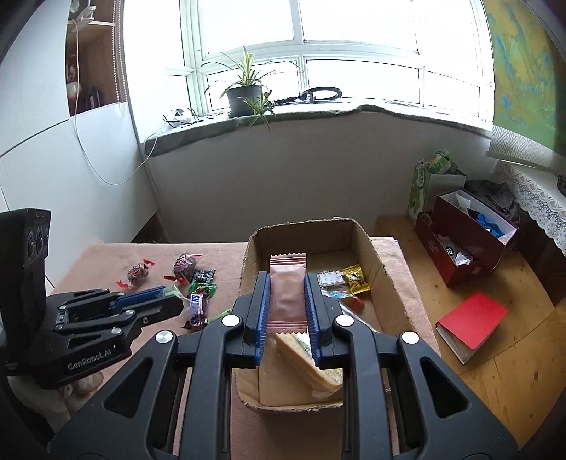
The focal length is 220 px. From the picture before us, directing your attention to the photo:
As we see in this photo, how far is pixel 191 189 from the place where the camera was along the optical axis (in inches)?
32.70

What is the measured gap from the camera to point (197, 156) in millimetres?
753

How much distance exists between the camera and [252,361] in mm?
63

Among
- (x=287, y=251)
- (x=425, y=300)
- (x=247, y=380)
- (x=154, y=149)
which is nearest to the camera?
(x=247, y=380)

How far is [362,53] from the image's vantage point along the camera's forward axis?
1.05 metres

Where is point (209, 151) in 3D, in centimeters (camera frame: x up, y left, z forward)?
(26.6, 27.5, 74.0)

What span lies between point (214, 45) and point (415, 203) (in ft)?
5.11

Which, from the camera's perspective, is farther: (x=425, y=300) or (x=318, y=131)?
(x=318, y=131)

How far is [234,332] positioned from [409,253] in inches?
29.71

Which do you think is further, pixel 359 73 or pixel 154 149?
pixel 359 73

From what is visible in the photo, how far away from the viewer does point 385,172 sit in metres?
0.76

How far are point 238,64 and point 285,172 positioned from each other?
0.88 meters

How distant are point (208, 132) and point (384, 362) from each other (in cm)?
80.1

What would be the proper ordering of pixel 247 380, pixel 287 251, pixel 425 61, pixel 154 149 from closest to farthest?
pixel 247 380 < pixel 287 251 < pixel 154 149 < pixel 425 61

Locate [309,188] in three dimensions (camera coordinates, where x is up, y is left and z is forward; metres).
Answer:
(0.131, -0.095, 0.811)

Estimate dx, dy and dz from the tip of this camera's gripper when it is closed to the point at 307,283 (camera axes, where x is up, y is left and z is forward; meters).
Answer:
(0.006, -0.011, -0.021)

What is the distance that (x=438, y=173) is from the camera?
62.9 cm

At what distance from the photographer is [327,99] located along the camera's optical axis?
1.12m

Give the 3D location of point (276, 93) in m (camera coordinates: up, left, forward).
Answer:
(0.881, 0.054, 1.287)

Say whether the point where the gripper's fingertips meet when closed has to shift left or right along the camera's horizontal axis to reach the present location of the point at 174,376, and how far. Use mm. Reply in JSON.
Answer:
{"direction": "left", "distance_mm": 37}

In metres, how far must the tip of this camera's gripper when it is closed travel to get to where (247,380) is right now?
0.13

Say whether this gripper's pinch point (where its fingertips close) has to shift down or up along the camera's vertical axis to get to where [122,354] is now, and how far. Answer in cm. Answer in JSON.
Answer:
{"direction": "down", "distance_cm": 3.7}

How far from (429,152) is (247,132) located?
700mm

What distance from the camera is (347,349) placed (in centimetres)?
6.5

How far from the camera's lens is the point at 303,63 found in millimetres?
1140

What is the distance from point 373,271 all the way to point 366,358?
23.8 centimetres

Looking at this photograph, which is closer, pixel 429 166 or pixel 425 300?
pixel 425 300
